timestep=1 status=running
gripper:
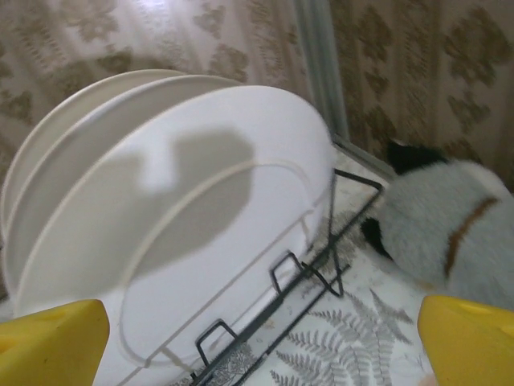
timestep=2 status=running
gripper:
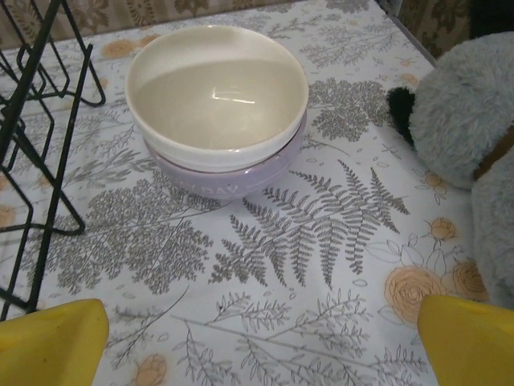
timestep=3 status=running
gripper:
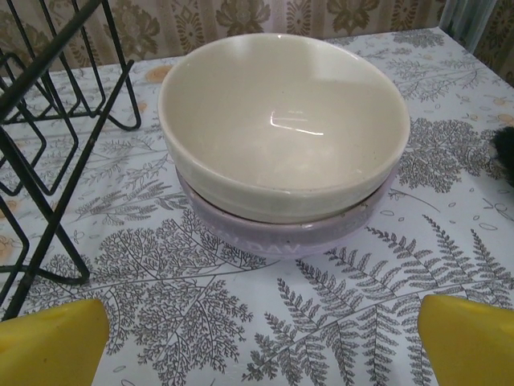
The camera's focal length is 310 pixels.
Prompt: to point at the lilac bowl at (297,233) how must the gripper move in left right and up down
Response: Right: 14 mm; up: 2 mm.

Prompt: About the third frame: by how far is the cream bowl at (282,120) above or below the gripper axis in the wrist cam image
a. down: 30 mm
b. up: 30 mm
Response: b. up: 30 mm

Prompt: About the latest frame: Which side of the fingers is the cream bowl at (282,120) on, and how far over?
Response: Right: 14 mm.

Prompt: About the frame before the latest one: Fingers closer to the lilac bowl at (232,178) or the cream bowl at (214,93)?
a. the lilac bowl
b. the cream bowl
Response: a. the lilac bowl

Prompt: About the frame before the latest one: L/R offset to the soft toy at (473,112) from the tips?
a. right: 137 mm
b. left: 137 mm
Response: a. right: 137 mm

